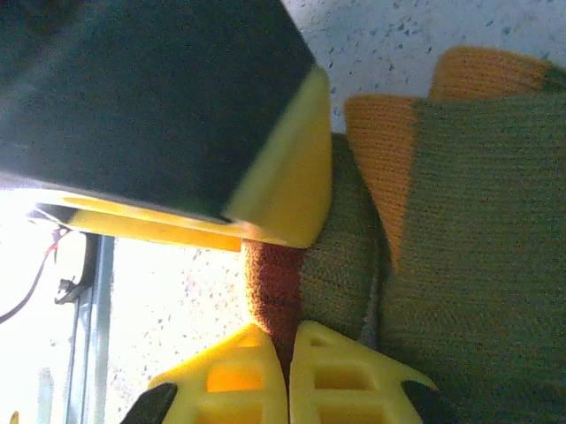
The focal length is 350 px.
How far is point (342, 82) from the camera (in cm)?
13.5
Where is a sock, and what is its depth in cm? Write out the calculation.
Location: (319, 283)
Opposite edges: (245, 294), (377, 218)
Apparent span = √((377 − 245)² + (294 − 218)²) = 152 px
True span ≈ 4.1 cm
Distance from the camera = focal length × true span / apparent span = 350 × 4.1 / 152 = 9.4 cm
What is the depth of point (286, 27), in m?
0.062
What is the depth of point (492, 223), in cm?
7.9
